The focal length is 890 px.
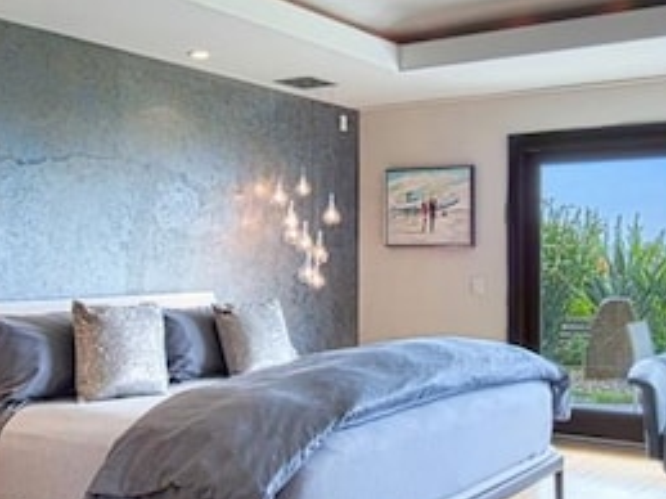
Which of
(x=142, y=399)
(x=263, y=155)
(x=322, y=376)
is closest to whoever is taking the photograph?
(x=322, y=376)

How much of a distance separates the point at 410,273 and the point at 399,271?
0.10 m

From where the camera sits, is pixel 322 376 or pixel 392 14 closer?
pixel 322 376

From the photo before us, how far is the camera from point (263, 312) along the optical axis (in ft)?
16.1

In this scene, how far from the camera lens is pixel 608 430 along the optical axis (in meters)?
6.15

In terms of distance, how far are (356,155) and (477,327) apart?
1.73 meters

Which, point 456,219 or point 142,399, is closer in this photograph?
point 142,399

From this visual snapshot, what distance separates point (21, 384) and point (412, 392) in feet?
5.26

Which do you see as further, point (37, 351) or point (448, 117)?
point (448, 117)

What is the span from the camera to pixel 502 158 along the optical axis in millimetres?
6624

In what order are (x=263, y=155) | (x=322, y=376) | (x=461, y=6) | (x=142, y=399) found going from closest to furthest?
(x=322, y=376), (x=142, y=399), (x=461, y=6), (x=263, y=155)

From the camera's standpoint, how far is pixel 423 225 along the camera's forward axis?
22.7 feet

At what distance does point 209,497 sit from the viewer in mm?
2673

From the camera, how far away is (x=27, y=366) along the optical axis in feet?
12.1

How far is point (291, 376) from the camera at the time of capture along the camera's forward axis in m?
3.16

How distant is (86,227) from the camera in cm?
504

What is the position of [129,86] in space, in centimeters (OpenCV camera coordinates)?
(-118, -95, 532)

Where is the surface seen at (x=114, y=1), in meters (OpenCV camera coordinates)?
(-1.02, -1.16, 4.30)

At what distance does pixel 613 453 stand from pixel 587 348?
80 centimetres

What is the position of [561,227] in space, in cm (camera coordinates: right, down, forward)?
(169, -16, 649)

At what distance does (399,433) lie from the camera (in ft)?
10.3

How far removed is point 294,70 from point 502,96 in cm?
171

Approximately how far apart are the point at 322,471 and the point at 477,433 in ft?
3.64
